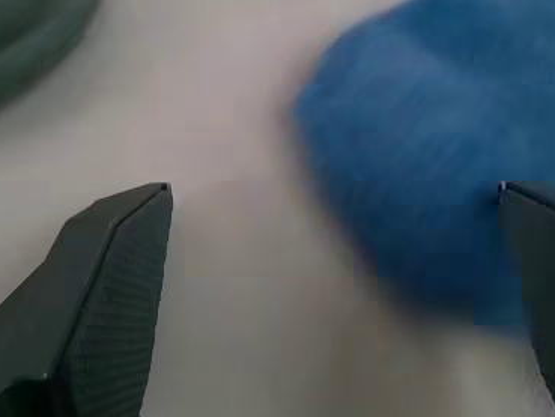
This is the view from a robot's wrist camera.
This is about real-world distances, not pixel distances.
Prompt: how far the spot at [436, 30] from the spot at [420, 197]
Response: 5.7 cm.

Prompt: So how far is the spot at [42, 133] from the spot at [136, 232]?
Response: 4.6 cm.

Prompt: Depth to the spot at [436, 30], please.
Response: 14.5 cm.

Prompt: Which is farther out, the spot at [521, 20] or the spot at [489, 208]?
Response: The spot at [521, 20].

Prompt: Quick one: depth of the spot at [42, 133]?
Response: 11.6 cm.

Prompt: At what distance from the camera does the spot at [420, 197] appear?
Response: 11.0 cm.

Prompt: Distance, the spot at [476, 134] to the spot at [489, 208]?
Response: 1.6 cm.

